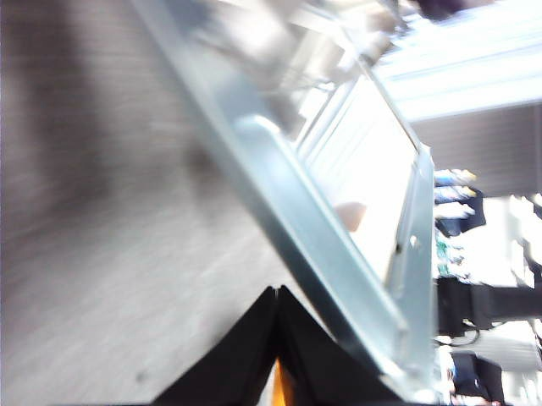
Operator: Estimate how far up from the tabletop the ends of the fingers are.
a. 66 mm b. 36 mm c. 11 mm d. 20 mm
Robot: a
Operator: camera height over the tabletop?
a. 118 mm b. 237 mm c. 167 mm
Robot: a
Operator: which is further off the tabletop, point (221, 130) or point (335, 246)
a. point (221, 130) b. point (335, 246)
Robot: b
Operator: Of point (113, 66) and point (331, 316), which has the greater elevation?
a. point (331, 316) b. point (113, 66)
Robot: a
